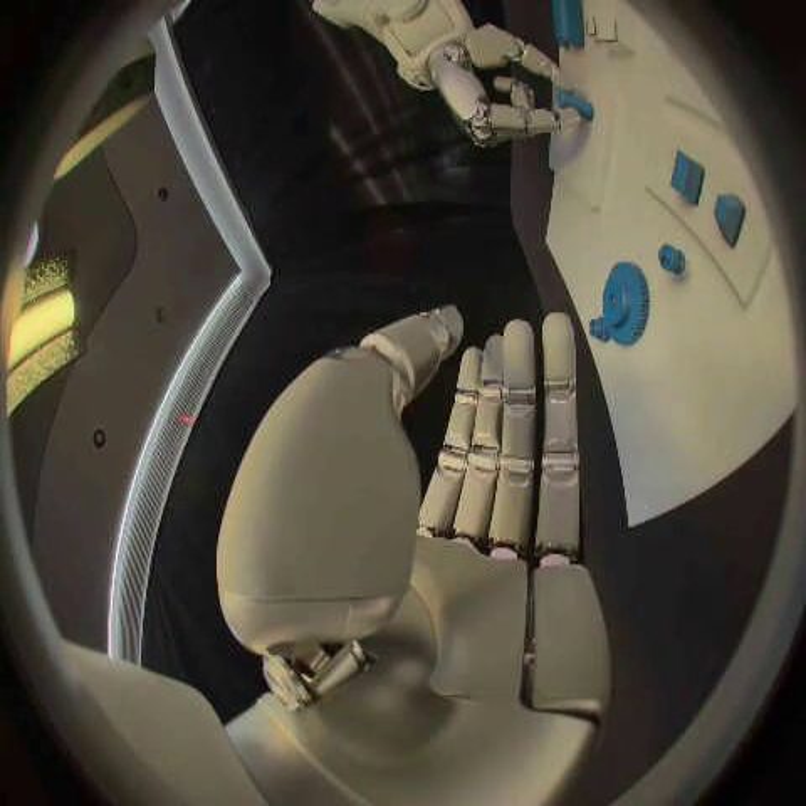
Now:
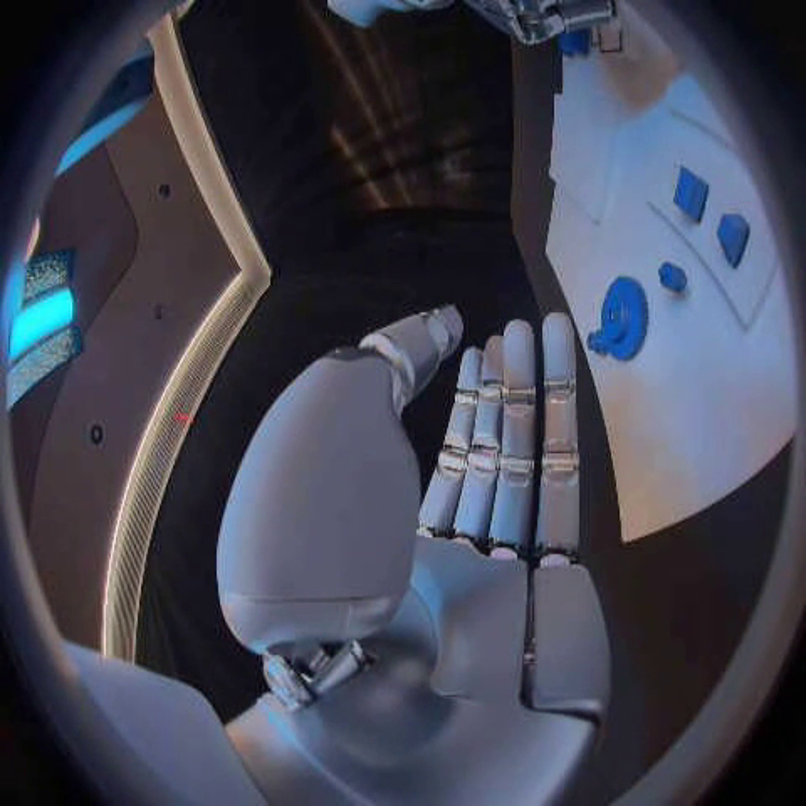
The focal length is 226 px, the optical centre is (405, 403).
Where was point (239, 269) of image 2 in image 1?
[239, 270]
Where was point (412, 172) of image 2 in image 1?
[410, 168]
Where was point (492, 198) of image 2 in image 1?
[491, 193]
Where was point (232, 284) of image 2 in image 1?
[232, 285]
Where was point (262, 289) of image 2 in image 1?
[262, 290]
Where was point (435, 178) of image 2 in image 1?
[434, 174]
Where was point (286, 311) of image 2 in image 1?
[286, 310]
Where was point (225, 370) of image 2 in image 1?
[227, 371]
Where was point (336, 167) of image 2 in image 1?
[334, 165]
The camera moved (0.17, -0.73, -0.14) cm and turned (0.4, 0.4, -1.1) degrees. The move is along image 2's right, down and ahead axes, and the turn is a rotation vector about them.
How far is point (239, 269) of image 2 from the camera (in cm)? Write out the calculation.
Same point in image 1: (239, 270)
Lens distortion: too large to triangulate
Depth by eye ≈ 111.5 cm
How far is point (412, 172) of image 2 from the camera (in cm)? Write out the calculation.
Same point in image 1: (410, 168)
Lens distortion: small
With the camera's turn undone = (410, 168) rotated by (-0.4, -0.4, 1.1) degrees = (413, 171)
Disparity in x = 413 - 412 = 1 px, too small to triangulate
Depth by eye ≈ 85.3 cm
